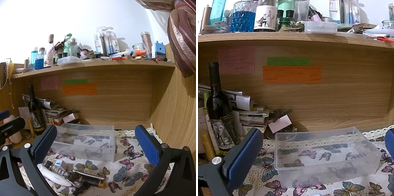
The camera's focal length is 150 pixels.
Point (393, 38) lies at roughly twenty-eight centimetres from the camera.
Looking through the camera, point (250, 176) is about thirty-four centimetres away.
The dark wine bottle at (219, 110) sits thirty-three centimetres from the camera.
